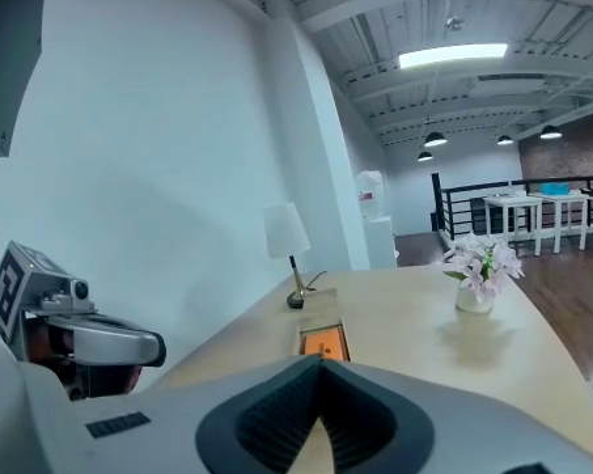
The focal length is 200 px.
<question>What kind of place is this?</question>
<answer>A large indoor loft-like room</answer>
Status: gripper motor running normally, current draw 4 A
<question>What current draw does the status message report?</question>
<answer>4 A</answer>
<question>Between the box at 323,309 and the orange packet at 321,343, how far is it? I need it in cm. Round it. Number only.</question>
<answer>15</answer>
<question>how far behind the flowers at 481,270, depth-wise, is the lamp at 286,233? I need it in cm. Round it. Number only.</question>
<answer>33</answer>
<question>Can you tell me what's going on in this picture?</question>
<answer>A robot's gripper reaches over a pale tabletop holding a small lamp, an orange item in a tray and a vase of flowers, with a large open room behind.</answer>
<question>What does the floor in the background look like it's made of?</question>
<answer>Dark wood</answer>
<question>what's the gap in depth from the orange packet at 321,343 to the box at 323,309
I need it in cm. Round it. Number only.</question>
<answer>15</answer>
